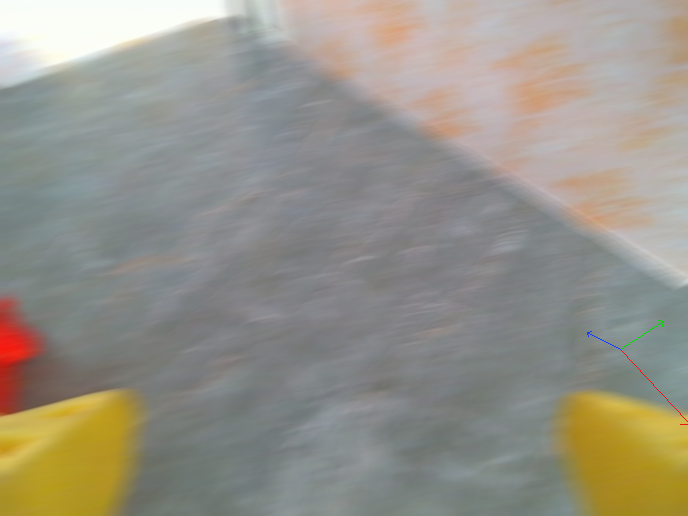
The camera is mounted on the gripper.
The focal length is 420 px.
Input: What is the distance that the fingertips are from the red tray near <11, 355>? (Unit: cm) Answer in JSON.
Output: {"value_cm": 17.3}
